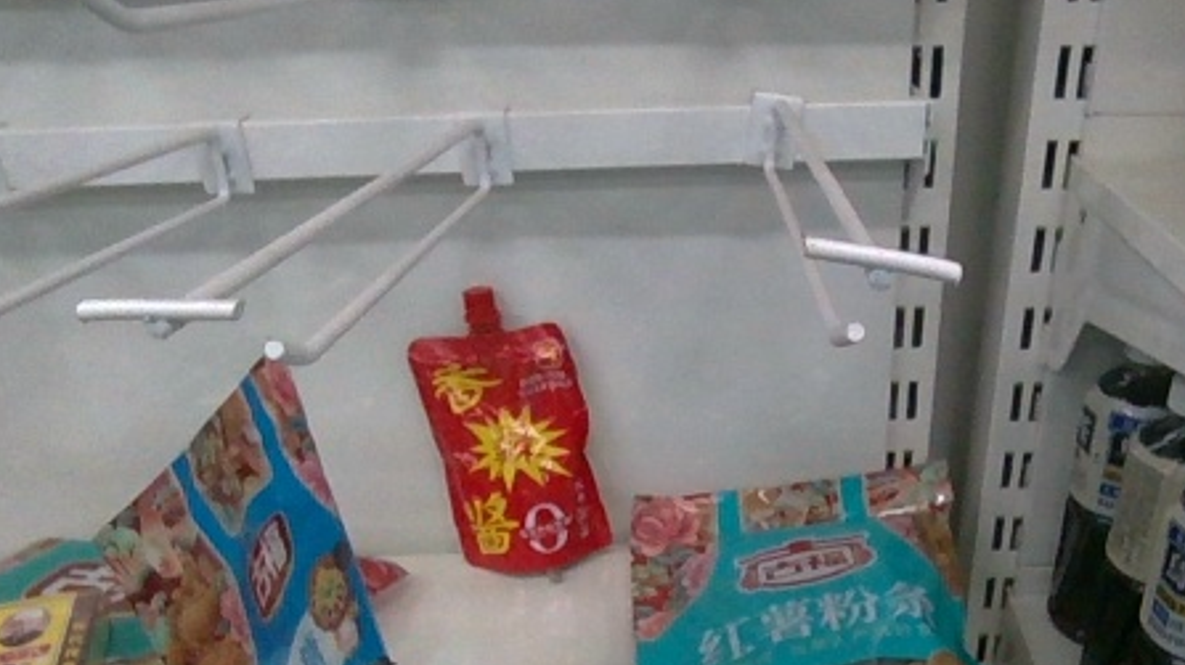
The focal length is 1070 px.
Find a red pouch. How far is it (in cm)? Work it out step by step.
Pixel: (499, 388)
Endpoints: (470, 289), (552, 571)
Size in the image = √((552 − 470)² + (571 − 289)²) = 294 px
Actual size ≈ 18.0 cm
Depth = focal length × actual size ÷ size in the image = 1070 × 18.0 ÷ 294 = 65.5 cm
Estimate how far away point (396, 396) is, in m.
0.644
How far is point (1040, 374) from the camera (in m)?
0.665
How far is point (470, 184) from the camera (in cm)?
54.9
